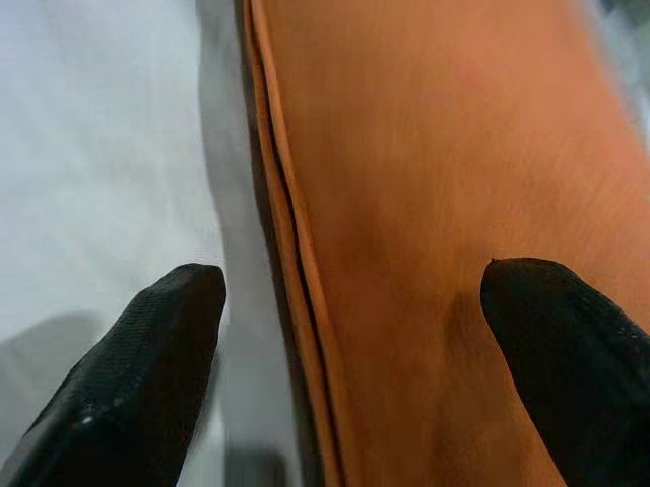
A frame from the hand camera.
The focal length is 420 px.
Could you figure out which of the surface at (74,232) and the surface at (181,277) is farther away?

The surface at (74,232).

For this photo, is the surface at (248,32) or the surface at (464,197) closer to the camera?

The surface at (464,197).

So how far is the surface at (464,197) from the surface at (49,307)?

~5 inches.

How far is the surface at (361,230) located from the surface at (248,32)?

~5 inches.

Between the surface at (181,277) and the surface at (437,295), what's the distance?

~3 inches.

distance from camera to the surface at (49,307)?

~5 inches.

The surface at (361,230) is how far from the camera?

~5 inches.

